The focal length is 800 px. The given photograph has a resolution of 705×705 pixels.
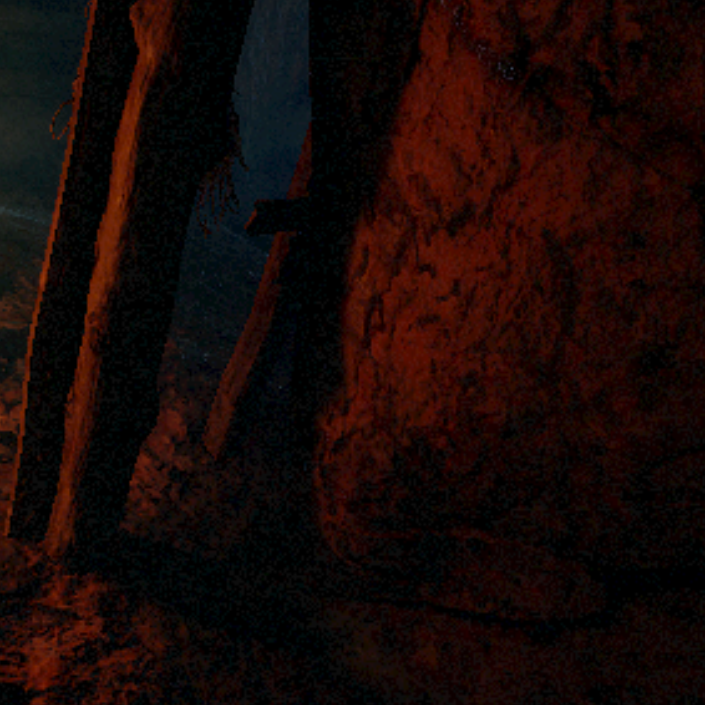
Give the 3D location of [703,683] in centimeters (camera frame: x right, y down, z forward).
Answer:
(113, 110, 272)

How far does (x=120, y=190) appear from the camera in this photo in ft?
9.62

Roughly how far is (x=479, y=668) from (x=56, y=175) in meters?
7.06

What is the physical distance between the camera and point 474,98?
2.54 metres

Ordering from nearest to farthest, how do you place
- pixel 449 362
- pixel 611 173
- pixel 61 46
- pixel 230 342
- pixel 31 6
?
1. pixel 611 173
2. pixel 449 362
3. pixel 230 342
4. pixel 31 6
5. pixel 61 46

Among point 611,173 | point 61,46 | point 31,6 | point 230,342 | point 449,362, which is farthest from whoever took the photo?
point 61,46

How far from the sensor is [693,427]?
8.01 ft

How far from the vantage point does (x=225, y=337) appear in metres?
6.50

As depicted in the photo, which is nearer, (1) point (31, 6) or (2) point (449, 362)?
(2) point (449, 362)

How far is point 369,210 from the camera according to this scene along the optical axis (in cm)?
294

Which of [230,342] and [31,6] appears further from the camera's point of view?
[31,6]

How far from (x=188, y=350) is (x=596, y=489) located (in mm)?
3783

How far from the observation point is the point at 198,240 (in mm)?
8188

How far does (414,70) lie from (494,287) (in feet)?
2.40

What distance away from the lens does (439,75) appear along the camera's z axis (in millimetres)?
2639

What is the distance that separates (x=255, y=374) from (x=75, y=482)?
157 centimetres

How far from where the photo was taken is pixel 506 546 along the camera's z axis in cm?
308

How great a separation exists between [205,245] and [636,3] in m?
6.28

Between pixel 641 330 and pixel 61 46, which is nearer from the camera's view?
pixel 641 330

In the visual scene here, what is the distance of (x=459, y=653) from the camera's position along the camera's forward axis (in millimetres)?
3383

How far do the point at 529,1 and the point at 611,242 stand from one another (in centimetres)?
67

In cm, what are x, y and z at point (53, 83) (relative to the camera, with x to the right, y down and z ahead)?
(-295, -258, 785)

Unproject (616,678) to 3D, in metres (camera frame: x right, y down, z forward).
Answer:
(0.92, 1.17, 2.89)
